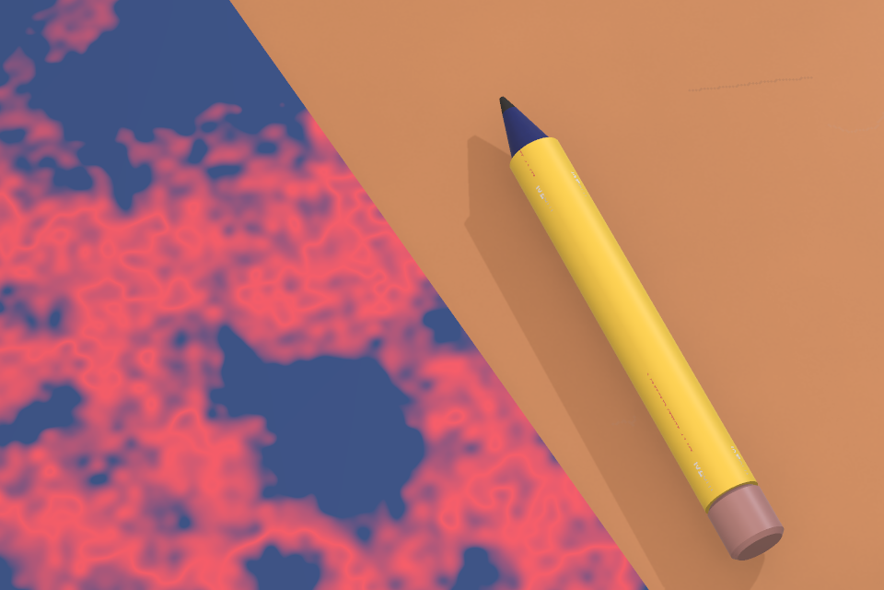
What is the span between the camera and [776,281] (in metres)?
0.503

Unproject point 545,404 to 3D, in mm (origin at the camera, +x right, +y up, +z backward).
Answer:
(22, -23, -490)

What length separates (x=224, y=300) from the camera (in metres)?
0.501

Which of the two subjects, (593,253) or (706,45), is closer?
(593,253)

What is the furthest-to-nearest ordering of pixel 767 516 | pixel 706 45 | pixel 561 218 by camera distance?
pixel 706 45 > pixel 561 218 > pixel 767 516

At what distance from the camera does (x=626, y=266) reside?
1.616ft

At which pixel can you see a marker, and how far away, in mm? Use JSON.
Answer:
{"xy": [641, 341], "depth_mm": 483}

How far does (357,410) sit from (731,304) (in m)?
0.084

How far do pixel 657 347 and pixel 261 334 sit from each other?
85 mm

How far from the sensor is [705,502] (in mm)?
470

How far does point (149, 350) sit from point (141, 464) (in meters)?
0.026

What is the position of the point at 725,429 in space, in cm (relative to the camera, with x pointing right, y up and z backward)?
(5.8, -2.8, -47.7)

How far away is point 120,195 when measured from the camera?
51.3cm

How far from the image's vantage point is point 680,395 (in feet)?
1.565

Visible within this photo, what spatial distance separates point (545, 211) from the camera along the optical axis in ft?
1.642

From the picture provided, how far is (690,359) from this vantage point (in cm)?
49.4

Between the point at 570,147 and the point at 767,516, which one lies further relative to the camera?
the point at 570,147

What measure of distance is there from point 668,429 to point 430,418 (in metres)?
0.050
